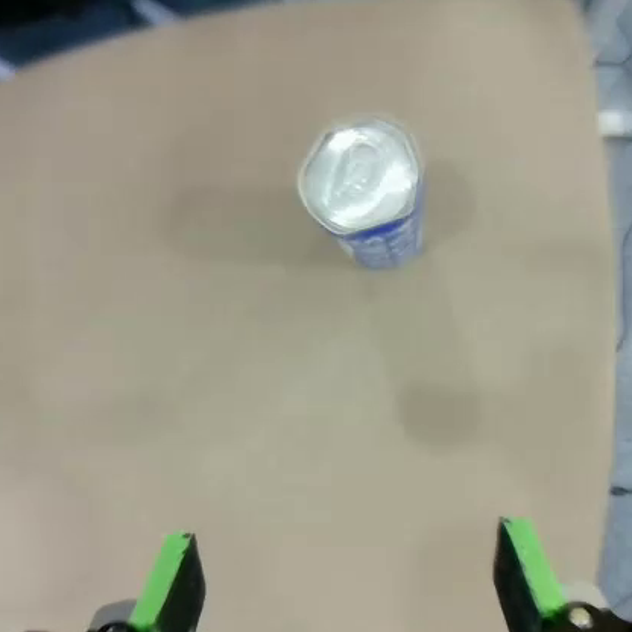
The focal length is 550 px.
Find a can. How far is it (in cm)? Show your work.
Location: (359, 184)
Edges: (300, 192), (421, 192)
Span in pixels = 421 - 300 = 121 px
Physical span ≈ 5.2 cm
Depth = focal length * physical span / span in pixels = 550 * 5.2 / 121 = 23.6 cm
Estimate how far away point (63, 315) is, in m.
0.390
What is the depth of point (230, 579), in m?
0.379
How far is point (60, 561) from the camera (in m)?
0.412
